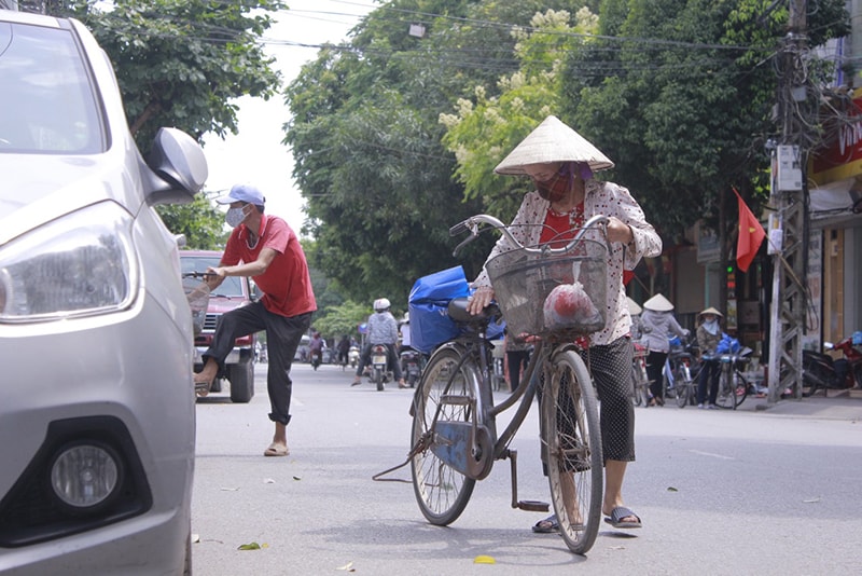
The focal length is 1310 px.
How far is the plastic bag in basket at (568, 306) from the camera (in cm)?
498.4
